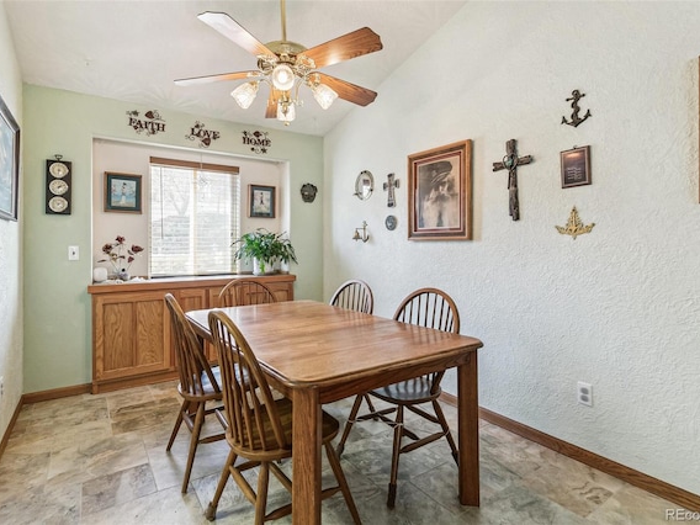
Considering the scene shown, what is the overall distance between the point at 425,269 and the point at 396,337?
4.25ft

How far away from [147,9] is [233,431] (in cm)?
249

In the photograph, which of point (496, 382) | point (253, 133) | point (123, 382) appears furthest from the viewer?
point (253, 133)

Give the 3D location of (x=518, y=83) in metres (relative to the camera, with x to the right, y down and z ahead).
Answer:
(1.04, -1.11, 2.40)

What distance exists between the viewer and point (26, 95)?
2.85 meters

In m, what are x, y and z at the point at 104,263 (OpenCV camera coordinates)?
(-2.12, 0.00, 3.38)

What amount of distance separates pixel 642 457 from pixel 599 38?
83.5 inches

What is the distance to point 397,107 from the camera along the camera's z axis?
328 cm

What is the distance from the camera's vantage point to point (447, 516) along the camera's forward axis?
1.68 m

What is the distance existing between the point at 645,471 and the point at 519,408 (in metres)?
0.68

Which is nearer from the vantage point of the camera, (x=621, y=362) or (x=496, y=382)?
(x=621, y=362)

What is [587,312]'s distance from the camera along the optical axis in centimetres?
211

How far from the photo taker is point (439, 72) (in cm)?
289

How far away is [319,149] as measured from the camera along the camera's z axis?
430cm

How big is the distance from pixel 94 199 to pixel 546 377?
3.69 m

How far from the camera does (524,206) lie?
2389mm

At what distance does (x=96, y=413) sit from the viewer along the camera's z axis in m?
2.72

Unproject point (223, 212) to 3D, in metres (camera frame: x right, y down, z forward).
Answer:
(-1.28, -0.51, 3.97)

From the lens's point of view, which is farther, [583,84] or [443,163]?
[443,163]

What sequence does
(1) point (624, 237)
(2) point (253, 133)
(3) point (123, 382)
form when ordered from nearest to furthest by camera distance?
(1) point (624, 237) → (3) point (123, 382) → (2) point (253, 133)

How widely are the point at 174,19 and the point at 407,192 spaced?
6.53ft

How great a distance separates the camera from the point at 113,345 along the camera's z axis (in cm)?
312

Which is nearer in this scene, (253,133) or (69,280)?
(69,280)
